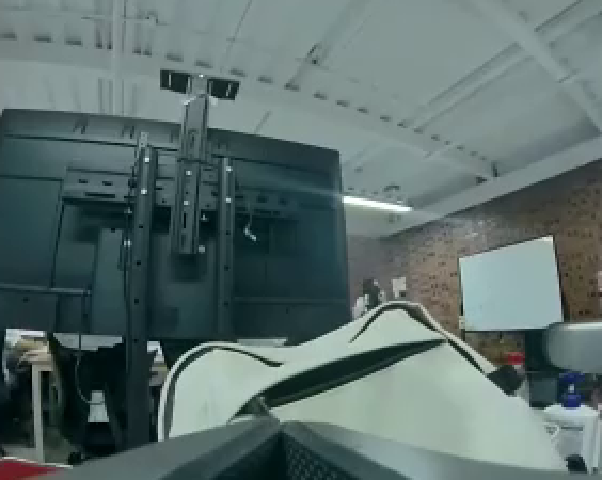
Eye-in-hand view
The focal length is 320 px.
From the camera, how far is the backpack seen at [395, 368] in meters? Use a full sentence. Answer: Along the camera's viewing axis, the backpack seen at [395, 368] is 0.232 meters out.
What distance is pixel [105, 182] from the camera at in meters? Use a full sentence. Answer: Pixel [105, 182] lies at roughly 0.768 meters from the camera.
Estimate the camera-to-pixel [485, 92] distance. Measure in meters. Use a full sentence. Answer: Pixel [485, 92] is at a depth of 2.689 meters.
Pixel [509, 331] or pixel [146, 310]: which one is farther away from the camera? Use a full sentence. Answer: Between pixel [509, 331] and pixel [146, 310], the object deeper in the scene is pixel [509, 331].
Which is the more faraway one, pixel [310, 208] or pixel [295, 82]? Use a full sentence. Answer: Of pixel [310, 208] and pixel [295, 82], the more remote from the camera is pixel [295, 82].
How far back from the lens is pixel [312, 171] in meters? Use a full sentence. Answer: The z-distance from the camera to pixel [312, 171] is 1.159 meters.
